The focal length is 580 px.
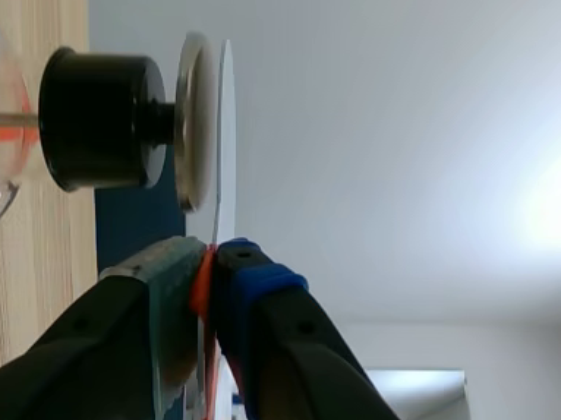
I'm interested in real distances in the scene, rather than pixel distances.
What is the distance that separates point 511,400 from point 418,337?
0.488m

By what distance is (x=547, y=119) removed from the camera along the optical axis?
1.462 metres

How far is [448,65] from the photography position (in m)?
1.313

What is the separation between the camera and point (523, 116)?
4.767ft

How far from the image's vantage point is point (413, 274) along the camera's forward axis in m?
2.233

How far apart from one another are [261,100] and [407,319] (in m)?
1.576

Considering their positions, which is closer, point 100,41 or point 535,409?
point 100,41

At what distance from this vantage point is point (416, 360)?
8.637 feet

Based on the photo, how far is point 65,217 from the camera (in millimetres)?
471

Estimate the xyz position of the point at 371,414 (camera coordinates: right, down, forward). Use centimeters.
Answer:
(1.1, 2.5, 6.9)

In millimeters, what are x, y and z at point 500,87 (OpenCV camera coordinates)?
(513, -287, 1369)

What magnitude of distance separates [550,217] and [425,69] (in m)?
0.825

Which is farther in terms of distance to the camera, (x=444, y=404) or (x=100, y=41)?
(x=444, y=404)

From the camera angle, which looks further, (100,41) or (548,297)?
(548,297)

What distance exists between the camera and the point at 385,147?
1577mm

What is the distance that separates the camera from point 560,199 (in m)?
1.767

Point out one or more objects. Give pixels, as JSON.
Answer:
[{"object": "thin plate", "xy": [221, 141]}]

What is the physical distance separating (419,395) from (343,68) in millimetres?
1919
